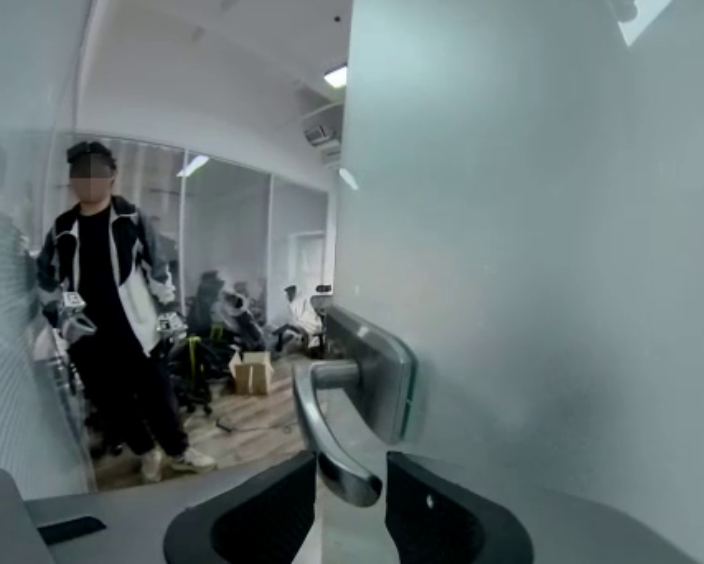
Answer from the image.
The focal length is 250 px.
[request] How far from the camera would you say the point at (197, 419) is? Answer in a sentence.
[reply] The point at (197, 419) lies at roughly 5.0 ft from the camera.
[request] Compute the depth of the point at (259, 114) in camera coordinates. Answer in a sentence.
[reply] In this image, the depth of the point at (259, 114) is roughly 10.2 ft.
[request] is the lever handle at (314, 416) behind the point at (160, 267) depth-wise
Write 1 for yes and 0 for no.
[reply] 0
